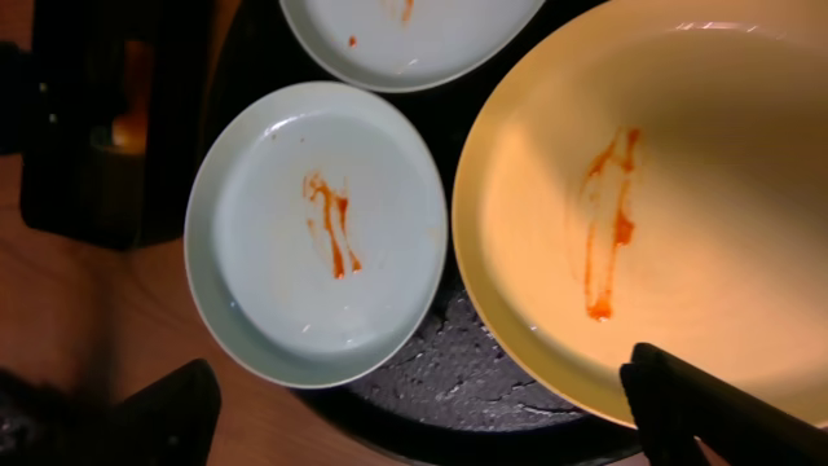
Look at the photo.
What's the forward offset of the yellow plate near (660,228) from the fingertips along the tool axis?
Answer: Close to 10.1 centimetres.
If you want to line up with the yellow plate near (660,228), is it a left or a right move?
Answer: Right for the yellow plate near (660,228).
